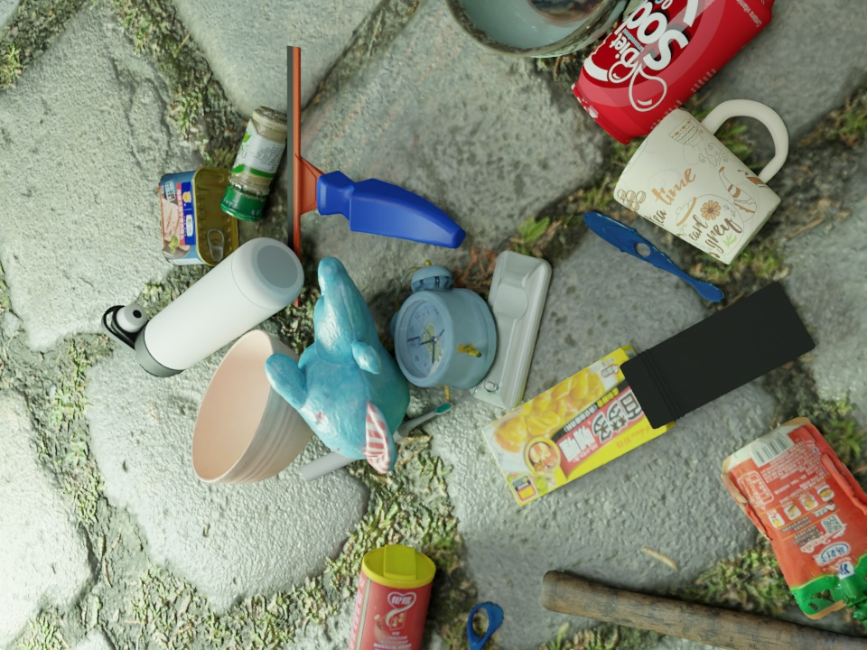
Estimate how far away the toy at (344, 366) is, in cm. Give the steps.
Edges: (324, 258), (384, 473)
Actual size ≈ 19.1 cm
Size in pixels = √((384 - 324)² + (473 - 258)²) = 223 px
Focal length ≈ 830 px
Depth = focal length · actual size / size in pixels = 830 · 19.1 / 223 = 71.1 cm
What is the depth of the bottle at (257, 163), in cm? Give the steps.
Edges: (275, 109), (236, 218)
Actual size ≈ 11.3 cm
Size in pixels = √((275 - 236)² + (218 - 109)²) = 116 px
Depth = focal length · actual size / size in pixels = 830 · 11.3 / 116 = 80.9 cm
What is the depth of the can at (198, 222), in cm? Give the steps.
Edges: (208, 166), (208, 265)
Actual size ≈ 10.1 cm
Size in pixels = 265 - 166 = 99 px
Depth = focal length · actual size / size in pixels = 830 · 10.1 / 99 = 84.7 cm
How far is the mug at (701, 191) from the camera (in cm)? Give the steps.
Edges: (751, 100), (673, 234)
Actual size ≈ 11.3 cm
Size in pixels = √((751 - 673)² + (234 - 100)²) = 155 px
Depth = focal length · actual size / size in pixels = 830 · 11.3 / 155 = 60.5 cm
